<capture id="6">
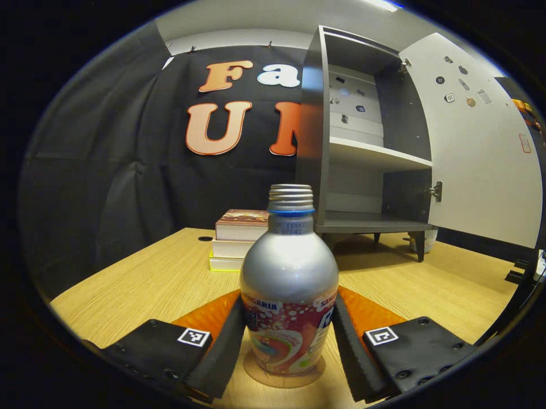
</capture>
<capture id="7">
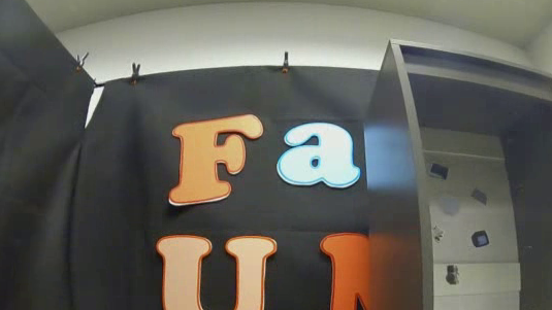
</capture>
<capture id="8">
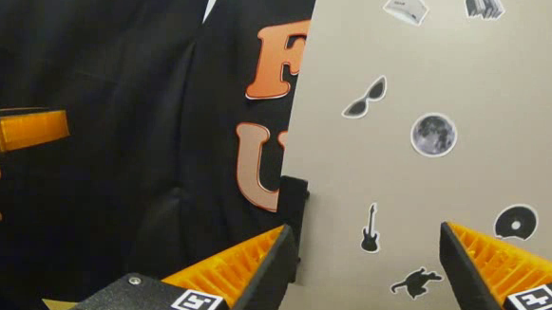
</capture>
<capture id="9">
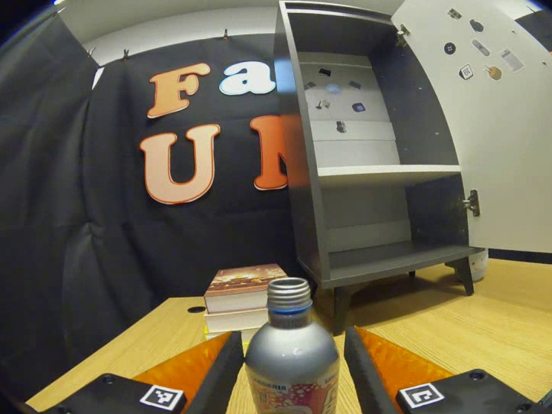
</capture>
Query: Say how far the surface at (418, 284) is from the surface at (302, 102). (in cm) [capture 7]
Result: 76cm
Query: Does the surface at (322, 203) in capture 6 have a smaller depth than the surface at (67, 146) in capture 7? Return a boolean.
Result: true
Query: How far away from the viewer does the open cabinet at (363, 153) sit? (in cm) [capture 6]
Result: 39cm
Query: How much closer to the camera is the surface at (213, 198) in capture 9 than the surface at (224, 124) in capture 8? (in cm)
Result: 34cm
